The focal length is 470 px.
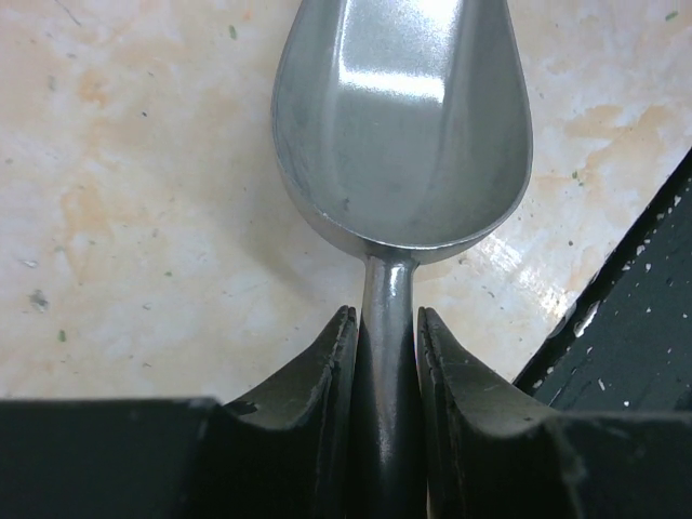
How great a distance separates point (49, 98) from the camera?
0.635 feet

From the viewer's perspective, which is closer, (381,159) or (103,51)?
(381,159)

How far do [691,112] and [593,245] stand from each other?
0.272ft

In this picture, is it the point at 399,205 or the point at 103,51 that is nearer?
the point at 399,205

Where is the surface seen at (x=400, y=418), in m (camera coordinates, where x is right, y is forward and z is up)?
(0.013, 0.108, -0.037)

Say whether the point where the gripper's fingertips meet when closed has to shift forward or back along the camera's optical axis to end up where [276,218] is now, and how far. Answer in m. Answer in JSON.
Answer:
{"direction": "forward", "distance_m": 0.045}

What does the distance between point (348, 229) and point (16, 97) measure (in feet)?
0.51

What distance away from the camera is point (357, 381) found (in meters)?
0.12

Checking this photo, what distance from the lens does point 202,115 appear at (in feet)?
0.64

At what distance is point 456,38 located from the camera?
165 mm

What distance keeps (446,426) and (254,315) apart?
122mm

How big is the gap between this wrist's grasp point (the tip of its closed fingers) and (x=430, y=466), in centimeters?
5.2

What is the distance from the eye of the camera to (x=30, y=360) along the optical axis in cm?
18.5

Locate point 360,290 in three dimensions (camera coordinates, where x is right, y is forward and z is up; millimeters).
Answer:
(6, 192, -13)

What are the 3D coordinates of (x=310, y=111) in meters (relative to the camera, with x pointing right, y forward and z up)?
(-0.011, 0.156, 0.049)

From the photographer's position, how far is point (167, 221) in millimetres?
191

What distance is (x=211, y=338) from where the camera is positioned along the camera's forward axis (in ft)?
0.62

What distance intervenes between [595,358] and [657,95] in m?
0.13

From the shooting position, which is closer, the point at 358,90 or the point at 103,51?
the point at 358,90

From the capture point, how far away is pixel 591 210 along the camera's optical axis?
199 mm

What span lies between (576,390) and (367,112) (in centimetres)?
14.3

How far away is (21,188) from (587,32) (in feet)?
0.82

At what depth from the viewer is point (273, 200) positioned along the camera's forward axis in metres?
0.19

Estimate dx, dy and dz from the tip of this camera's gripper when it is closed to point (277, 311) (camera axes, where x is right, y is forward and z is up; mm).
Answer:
(-41, 42, -2)

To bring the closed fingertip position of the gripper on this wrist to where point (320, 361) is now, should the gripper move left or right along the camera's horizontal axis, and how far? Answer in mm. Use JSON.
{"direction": "left", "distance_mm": 19}
